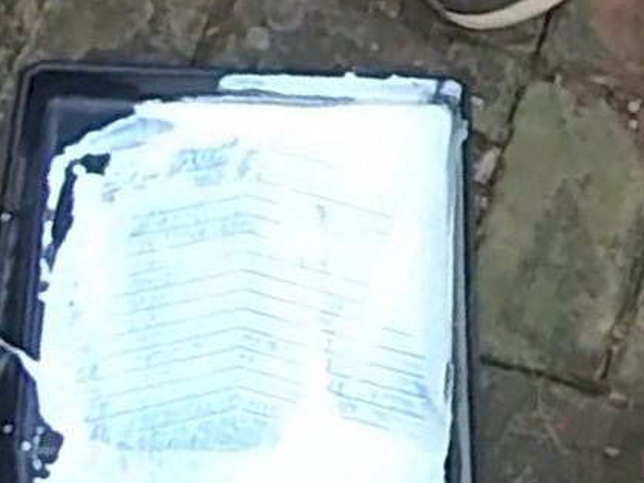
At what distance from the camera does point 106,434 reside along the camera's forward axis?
2.244ft

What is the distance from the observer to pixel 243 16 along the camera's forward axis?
821 millimetres

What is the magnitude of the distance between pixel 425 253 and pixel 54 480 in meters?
0.259

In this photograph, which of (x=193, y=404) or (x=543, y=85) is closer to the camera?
(x=193, y=404)

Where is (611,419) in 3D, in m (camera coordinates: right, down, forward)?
(0.179, 0.110, 0.703)

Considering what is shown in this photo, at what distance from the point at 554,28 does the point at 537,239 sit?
0.522ft

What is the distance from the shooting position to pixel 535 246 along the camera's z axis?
755 millimetres

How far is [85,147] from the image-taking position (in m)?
0.757

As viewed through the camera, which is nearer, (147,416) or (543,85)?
(147,416)

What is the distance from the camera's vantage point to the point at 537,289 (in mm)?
741

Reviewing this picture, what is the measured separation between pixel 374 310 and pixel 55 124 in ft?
0.749

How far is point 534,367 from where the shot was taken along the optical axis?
723mm

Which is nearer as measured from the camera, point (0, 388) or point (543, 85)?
point (0, 388)

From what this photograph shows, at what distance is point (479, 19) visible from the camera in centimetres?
80.2

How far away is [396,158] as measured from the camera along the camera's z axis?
0.751 m

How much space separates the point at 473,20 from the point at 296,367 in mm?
273

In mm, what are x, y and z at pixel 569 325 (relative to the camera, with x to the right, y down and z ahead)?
(158, 53, 731)

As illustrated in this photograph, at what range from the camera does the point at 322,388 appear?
699 millimetres

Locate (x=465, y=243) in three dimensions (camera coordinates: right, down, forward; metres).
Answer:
(0.087, 0.001, 0.705)

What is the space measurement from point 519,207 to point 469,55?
0.115 meters

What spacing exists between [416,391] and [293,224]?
0.133 m
